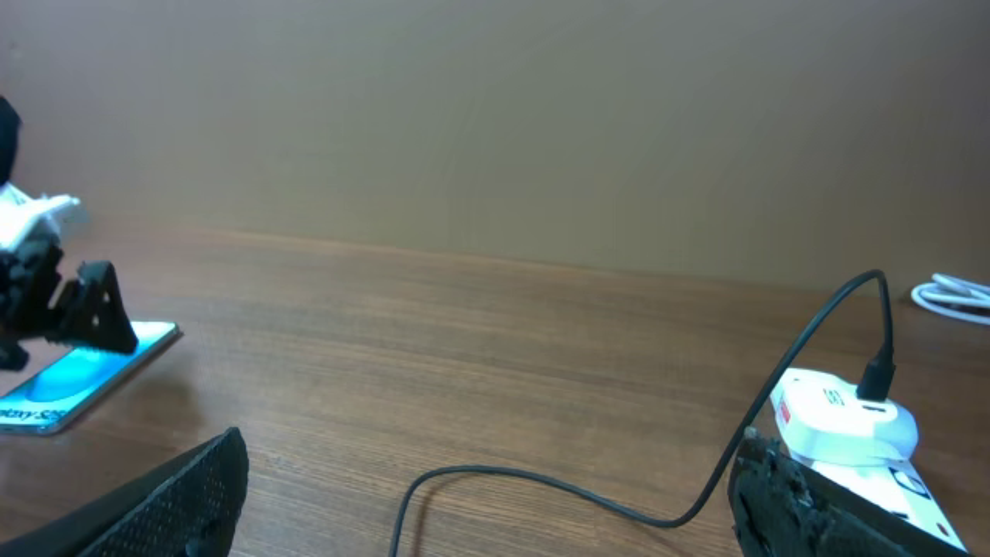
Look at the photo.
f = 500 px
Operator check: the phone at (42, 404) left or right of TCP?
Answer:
Left.
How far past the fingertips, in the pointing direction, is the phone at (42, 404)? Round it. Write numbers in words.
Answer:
Twenty-three centimetres.
